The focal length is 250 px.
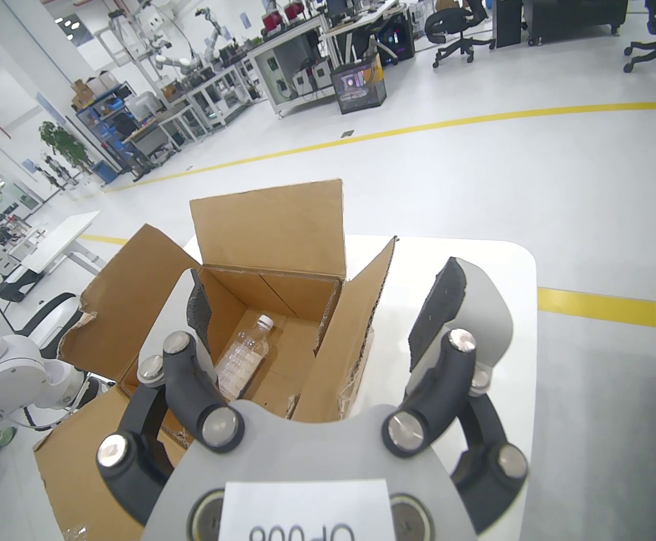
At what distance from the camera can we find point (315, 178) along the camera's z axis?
204.1cm

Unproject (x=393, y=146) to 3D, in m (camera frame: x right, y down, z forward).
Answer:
(0.572, -0.900, 1.927)

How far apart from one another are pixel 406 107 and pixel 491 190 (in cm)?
147.0

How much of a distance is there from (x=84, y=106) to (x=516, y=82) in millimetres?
6174

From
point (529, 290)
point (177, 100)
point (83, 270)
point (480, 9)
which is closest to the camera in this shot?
point (529, 290)

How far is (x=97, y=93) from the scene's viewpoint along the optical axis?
12.987ft

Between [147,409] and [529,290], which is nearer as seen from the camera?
[147,409]

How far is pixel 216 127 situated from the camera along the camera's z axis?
4454mm

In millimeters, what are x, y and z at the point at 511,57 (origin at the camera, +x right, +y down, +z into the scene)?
(1941, -2048, 2259)

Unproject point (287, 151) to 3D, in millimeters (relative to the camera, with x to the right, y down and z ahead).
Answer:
(-363, -1155, 2611)

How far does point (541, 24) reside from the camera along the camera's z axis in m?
2.056

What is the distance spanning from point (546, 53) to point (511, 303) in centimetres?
330.0

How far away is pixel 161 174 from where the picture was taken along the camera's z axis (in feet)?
12.653

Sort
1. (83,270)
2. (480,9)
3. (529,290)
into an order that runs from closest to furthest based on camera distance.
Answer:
(529,290)
(480,9)
(83,270)

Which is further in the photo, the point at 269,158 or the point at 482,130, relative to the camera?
the point at 269,158

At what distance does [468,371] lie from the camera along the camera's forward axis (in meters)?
0.069

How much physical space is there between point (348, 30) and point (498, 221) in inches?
99.66

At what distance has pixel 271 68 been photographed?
3.053 meters

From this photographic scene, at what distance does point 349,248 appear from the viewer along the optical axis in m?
0.573

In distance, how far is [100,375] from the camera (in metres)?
0.323

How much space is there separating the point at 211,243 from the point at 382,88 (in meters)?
2.820

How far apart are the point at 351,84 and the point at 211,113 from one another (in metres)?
3.039

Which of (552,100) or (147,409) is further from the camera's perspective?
(552,100)
